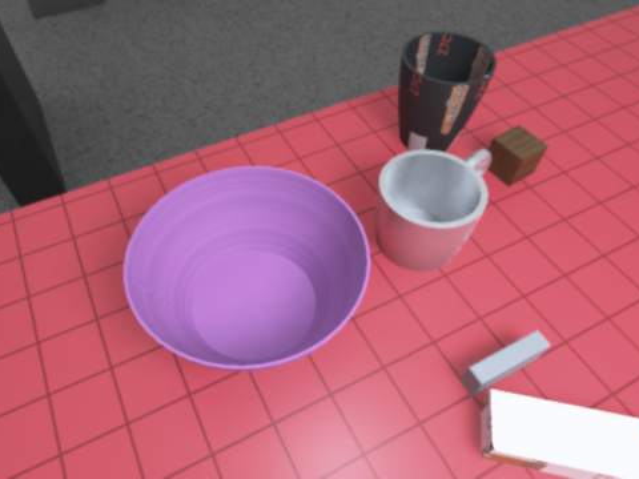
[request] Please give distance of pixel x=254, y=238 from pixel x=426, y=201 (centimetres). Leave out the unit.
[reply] 13.5
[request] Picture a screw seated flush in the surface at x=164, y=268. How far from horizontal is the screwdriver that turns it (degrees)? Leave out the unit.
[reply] 27
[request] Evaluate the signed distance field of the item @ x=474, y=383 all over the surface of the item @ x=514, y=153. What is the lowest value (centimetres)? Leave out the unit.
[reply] 14.2
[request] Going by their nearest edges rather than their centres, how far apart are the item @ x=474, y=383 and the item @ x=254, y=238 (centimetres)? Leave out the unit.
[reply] 7.7
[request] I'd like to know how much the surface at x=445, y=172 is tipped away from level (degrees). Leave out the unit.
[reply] 88
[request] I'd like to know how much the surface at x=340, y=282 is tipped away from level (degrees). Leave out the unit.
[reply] 62
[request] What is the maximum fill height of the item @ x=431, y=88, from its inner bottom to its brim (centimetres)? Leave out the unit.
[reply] 7.5
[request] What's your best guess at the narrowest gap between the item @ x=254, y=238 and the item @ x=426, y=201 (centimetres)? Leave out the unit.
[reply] 2.6
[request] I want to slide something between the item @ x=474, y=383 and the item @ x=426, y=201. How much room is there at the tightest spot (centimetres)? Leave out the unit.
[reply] 6.9
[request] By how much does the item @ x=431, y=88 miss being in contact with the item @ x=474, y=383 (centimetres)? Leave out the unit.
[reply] 17.1
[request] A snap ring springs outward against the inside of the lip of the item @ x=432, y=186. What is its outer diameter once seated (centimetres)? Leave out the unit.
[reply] 6.2
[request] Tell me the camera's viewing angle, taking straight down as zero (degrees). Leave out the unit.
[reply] 37
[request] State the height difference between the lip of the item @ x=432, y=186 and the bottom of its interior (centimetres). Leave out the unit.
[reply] 5.3
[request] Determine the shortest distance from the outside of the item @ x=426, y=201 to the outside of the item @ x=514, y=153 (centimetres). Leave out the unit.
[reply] 2.6
